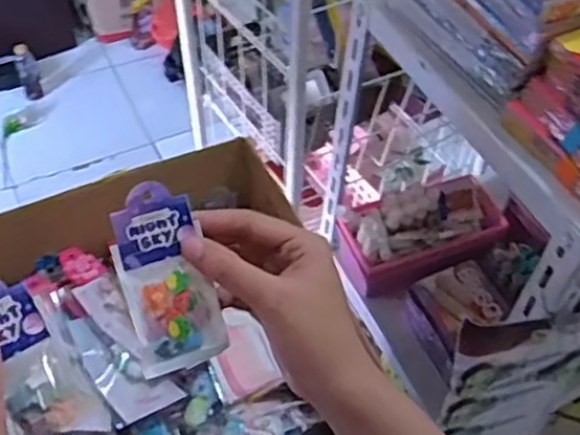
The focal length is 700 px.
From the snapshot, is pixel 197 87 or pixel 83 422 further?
pixel 197 87

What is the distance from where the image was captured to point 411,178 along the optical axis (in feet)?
4.258

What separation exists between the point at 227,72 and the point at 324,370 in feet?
2.939

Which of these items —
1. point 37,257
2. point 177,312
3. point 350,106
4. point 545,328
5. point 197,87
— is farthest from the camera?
point 197,87

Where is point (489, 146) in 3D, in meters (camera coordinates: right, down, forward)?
(0.191, -0.068, 0.650)

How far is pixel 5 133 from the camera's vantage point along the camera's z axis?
2.109 meters

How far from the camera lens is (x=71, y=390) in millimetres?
697

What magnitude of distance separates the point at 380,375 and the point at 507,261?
0.662 meters

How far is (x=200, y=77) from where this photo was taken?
1291mm

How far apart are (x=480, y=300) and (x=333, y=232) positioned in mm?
241

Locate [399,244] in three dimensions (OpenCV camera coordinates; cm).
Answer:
(16.0, 3.8, 101.1)

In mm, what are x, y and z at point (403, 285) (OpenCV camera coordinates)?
(165, 97, 1008)

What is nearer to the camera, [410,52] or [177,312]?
[177,312]

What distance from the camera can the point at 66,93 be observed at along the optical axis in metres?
2.207

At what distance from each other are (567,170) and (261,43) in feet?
1.873

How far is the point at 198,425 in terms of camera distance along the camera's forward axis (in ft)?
2.422

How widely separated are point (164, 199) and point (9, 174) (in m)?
1.789

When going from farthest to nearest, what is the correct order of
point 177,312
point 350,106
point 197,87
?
point 197,87
point 350,106
point 177,312

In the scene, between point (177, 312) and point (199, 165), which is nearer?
point (177, 312)

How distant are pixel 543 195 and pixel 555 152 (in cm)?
3.9

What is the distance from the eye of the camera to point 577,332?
69.2cm

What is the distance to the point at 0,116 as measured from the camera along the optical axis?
2.133 metres

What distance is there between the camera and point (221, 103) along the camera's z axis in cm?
127.5
